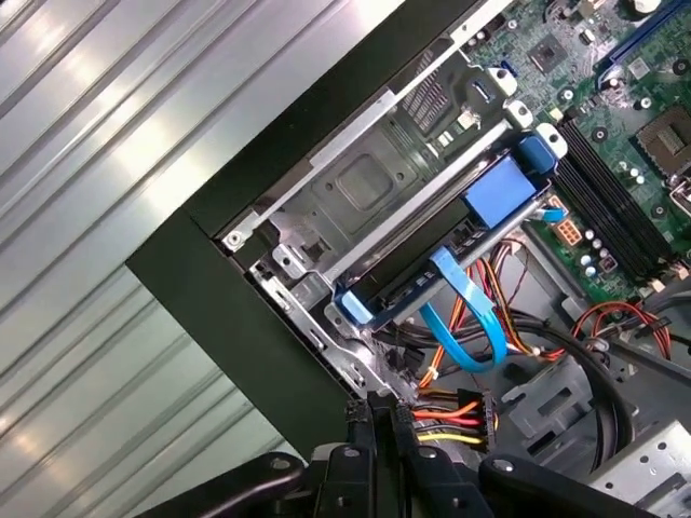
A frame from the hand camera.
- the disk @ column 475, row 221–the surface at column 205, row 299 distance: 0.124 m.
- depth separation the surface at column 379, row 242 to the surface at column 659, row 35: 0.115 m.
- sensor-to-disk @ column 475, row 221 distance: 0.194 m.
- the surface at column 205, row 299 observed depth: 0.180 m.
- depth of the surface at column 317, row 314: 0.198 m.
